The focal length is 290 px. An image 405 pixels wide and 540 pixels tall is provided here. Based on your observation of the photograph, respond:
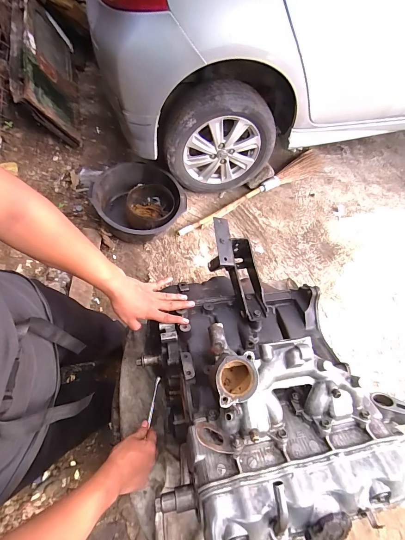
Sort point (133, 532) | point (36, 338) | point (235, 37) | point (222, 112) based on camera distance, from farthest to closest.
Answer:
point (222, 112), point (235, 37), point (133, 532), point (36, 338)

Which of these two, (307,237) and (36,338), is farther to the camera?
(307,237)

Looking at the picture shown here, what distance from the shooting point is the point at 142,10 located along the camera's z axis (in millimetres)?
960

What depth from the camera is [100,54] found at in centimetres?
122.9

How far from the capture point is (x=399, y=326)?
53.76 inches

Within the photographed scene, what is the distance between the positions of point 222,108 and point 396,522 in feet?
5.554

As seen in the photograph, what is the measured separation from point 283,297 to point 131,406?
0.427m

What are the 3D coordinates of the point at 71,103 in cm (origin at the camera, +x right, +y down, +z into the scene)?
(-75.7, -96.3, 166.8)

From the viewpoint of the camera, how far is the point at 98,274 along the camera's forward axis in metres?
0.483

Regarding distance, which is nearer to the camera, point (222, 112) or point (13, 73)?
point (222, 112)

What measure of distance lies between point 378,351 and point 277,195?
3.212 ft

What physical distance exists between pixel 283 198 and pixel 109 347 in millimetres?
1272

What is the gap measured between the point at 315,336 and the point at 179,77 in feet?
3.331

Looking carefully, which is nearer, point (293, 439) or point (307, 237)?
point (293, 439)

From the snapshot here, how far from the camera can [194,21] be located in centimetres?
105.7

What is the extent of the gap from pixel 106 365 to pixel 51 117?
1235mm

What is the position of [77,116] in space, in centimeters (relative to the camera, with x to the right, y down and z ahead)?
(-73.7, -90.6, 170.7)

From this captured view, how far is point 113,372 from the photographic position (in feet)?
3.945

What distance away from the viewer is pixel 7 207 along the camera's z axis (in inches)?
12.97

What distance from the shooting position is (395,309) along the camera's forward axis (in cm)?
139.7

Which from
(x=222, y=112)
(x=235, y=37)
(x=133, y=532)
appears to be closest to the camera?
(x=133, y=532)

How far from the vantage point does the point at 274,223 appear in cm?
163.8

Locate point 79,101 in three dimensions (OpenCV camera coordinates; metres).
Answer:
(-0.759, -1.041, 1.778)
